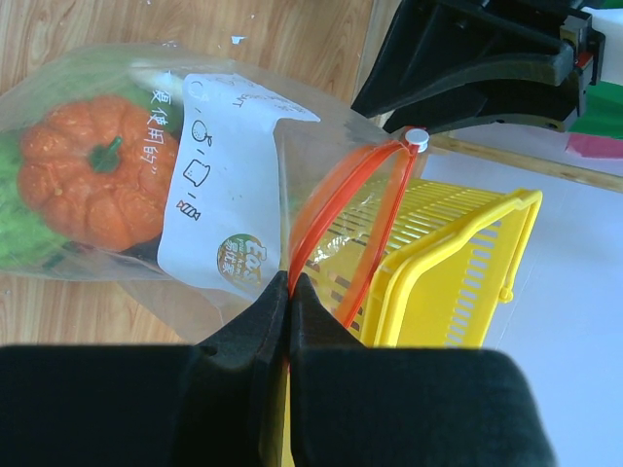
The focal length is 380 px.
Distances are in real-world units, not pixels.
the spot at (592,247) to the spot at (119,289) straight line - 26 inches
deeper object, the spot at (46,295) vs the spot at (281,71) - The spot at (281,71)
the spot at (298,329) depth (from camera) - 3 inches
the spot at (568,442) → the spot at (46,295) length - 29 inches
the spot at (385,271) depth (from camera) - 10 inches
